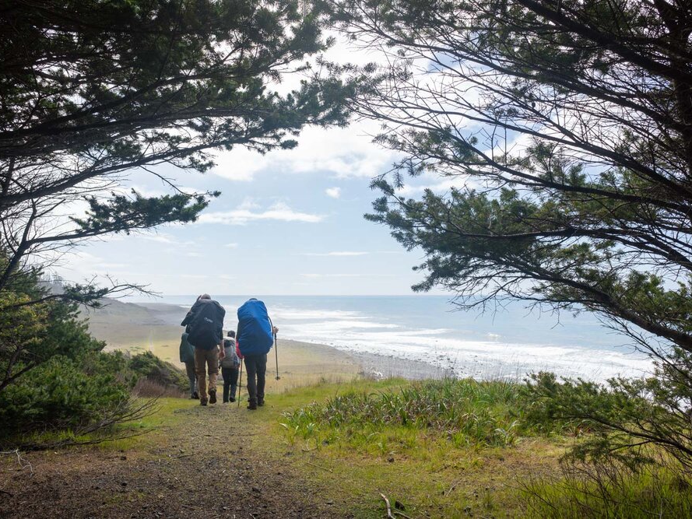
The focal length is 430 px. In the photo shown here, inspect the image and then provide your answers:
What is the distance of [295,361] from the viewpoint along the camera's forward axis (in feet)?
68.5

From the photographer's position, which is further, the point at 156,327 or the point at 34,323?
the point at 156,327

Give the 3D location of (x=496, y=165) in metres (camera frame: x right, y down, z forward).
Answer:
(1.46, -0.91, 4.22)

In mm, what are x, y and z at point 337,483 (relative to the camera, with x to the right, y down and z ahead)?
(-82, 2180, 4222)

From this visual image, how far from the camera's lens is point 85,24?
2967 millimetres

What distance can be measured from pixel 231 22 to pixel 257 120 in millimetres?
1206

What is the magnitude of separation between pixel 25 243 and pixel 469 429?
19.6ft

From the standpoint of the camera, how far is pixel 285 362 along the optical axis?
20.3 m

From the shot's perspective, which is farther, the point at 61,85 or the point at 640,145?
the point at 61,85

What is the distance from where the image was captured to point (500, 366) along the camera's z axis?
64.5ft

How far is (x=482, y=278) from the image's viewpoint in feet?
18.3

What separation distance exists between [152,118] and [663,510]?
17.0 feet

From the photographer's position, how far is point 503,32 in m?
3.52

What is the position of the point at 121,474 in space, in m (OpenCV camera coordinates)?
(-2.12, 2.03, 4.10)

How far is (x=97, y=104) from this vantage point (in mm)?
4287

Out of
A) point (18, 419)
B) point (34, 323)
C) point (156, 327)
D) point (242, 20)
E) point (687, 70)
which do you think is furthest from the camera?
point (156, 327)

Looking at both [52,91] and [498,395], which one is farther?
[498,395]

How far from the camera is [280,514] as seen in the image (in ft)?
11.7

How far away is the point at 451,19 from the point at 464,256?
2798 millimetres

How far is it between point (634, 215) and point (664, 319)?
1.03 meters

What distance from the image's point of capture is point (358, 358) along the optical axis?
22.5m

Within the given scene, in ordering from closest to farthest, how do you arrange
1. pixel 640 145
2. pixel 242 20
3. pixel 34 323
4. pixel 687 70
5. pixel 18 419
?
1. pixel 687 70
2. pixel 640 145
3. pixel 242 20
4. pixel 18 419
5. pixel 34 323

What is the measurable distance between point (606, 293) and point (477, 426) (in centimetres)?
238
